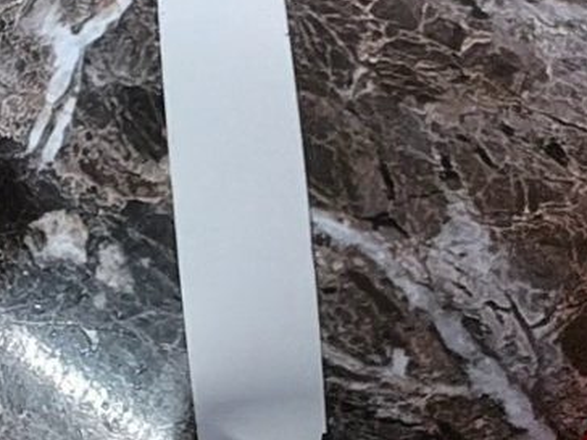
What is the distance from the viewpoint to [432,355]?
9.7 cm

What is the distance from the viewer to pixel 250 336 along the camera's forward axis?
0.103m

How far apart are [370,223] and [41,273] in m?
0.071

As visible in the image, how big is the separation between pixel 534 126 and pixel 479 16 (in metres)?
0.023

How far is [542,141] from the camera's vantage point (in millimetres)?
93

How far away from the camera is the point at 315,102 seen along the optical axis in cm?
10.1

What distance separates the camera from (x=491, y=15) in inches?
3.70

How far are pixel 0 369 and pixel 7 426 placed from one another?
0.015 m

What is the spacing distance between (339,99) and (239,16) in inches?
1.03

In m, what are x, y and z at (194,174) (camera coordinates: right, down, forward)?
(-0.019, -0.009, 0.105)

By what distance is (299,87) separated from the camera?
3.99 inches

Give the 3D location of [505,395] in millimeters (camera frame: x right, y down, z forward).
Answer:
(40, 33, 94)

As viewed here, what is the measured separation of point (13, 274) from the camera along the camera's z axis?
0.114m

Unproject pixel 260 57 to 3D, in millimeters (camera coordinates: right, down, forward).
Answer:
(-6, -31, 103)

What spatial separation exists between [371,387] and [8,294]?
0.082 m

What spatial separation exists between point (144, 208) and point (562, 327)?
0.083 metres

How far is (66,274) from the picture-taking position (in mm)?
111

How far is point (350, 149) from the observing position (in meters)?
0.100
